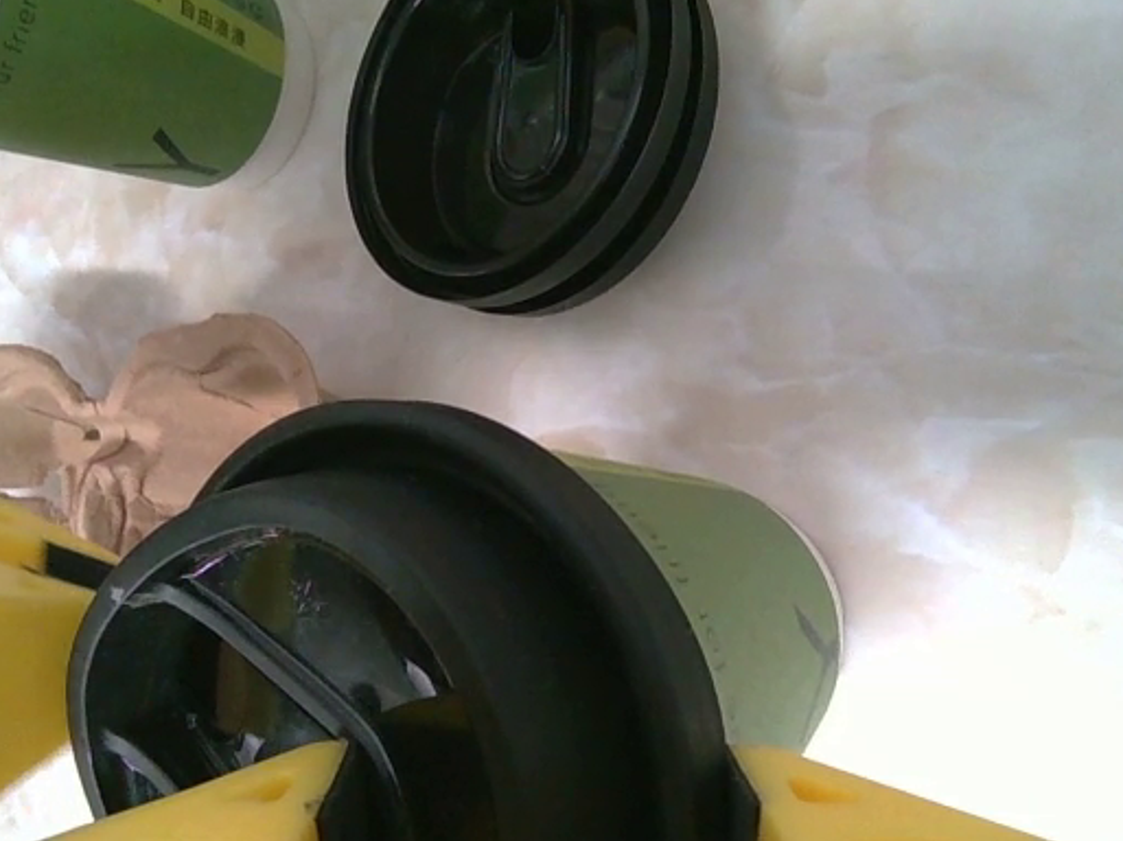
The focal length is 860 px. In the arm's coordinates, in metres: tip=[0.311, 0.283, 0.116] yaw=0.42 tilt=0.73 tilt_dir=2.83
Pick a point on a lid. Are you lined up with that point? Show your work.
Lid: pixel (561, 588)
Where the gripper would land if lowered vertically: (544, 790)
Offset right in the image ≈ 0.006 m
Offset up in the image ≈ 0.023 m
Image right, in the arm's axes = (cos(yaw), sin(yaw)) = (cos(0.42), sin(0.42)) = (0.913, 0.408)
Image up, in the arm's axes = (-sin(yaw), cos(yaw)) = (-0.408, 0.913)
Move = offset right × image right + offset up × image up = 0.006 × (0.913, 0.408) + 0.023 × (-0.408, 0.913) = (-0.004, 0.023) m
New position = tip + move = (0.311, 0.283) + (-0.004, 0.023) = (0.307, 0.306) m
Distance to move = √((-0.004)² + 0.023²) = 0.023 m
Lined up (within 0.02 m)? 0.023 ≥ 0.02, so no
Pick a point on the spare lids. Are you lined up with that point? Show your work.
Spare lids: pixel (528, 117)
Where the gripper would land if lowered vertically: (544, 790)
Offset right in the image ≈ -0.057 m
Offset up in the image ≈ 0.116 m
Image right, in the arm's axes = (cos(yaw), sin(yaw)) = (cos(0.42), sin(0.42)) = (0.913, 0.408)
Image up, in the arm's axes = (-sin(yaw), cos(yaw)) = (-0.408, 0.913)
Move = offset right × image right + offset up × image up = -0.057 × (0.913, 0.408) + 0.116 × (-0.408, 0.913) = (-0.099, 0.083) m
New position = tip + move = (0.311, 0.283) + (-0.099, 0.083) = (0.212, 0.366) m
Distance to move = √((-0.099)² + 0.083²) = 0.129 m
Lined up (within 0.02 m)? 0.129 ≥ 0.02, so no
